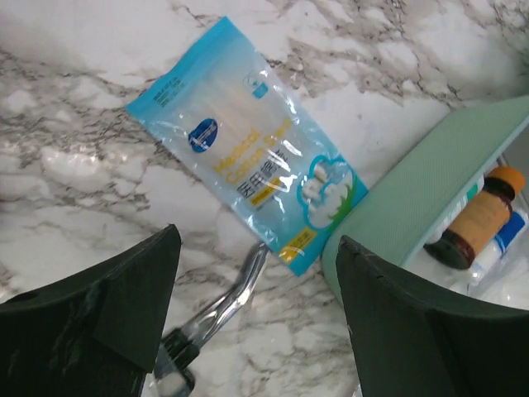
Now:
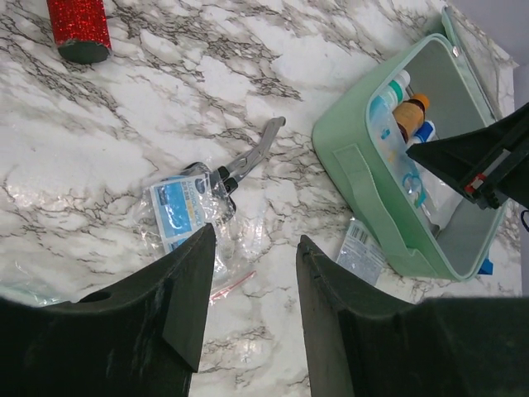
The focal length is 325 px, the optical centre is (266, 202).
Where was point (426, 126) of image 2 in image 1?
[515, 220]
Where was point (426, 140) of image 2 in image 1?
[508, 244]
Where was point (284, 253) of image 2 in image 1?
out of view
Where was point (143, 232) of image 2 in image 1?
out of view
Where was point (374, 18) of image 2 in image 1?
[454, 30]
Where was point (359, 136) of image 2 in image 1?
hidden
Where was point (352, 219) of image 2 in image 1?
hidden
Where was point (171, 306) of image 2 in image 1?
on the gripper
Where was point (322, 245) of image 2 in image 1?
[324, 396]
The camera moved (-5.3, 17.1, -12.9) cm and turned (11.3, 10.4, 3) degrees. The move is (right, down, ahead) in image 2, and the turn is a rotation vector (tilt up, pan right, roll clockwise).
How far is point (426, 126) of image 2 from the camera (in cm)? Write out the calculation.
Match in image 1: (515, 220)
Lens distortion: small
Corrected for the turn = (515, 220) rotated by (-11.3, -10.4, -3) degrees = (439, 270)
Parallax in y = 270 − 126 = 144 px
Pixels from centre = 270 − 202 = 68 px
Depth = (focal length × move down − pixels from centre × move ahead) ÷ parallax = (325 × 17.1 − 68 × (-12.9)) ÷ 144 = (5557.5 − (-877.2)) ÷ 144 = 6434.7 ÷ 144 = 44.7 cm
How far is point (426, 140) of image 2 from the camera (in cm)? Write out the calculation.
Match in image 1: (508, 244)
Lens distortion: small
Corrected for the turn = (508, 244) rotated by (-11.3, -10.4, -3) degrees = (437, 293)
Parallax in y = 293 − 140 = 153 px
Pixels from centre = 293 − 202 = 91 px
Depth = (focal length × move down − pixels from centre × move ahead) ÷ parallax = (325 × 17.1 − 91 × (-12.9)) ÷ 153 = (5557.5 − (-1173.9)) ÷ 153 = 6731.4 ÷ 153 = 44.0 cm
